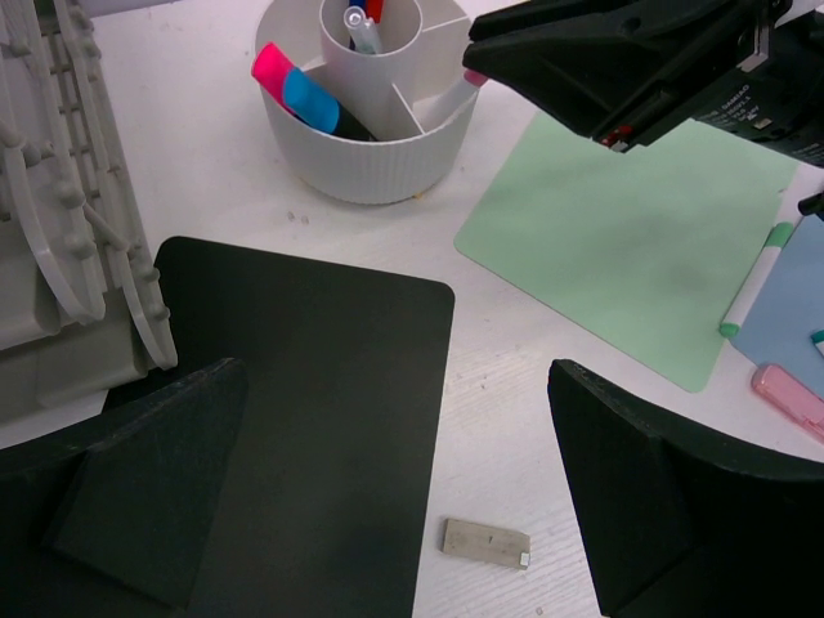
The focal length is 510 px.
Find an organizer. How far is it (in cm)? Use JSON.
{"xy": [84, 314], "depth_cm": 21.7}
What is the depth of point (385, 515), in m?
0.318
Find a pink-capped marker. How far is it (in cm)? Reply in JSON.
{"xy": [779, 389], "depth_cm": 36.0}
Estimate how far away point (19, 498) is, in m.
0.066
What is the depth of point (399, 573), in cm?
30.9
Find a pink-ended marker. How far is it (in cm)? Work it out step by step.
Location: (271, 70)
Endpoints: (265, 88), (291, 62)
Apparent span = √((291 − 265)² + (88 − 62)²) = 37 px
Real span ≈ 2.1 cm
Depth = focal length × real span ÷ apparent span = 510 × 2.1 ÷ 37 = 28.9 cm
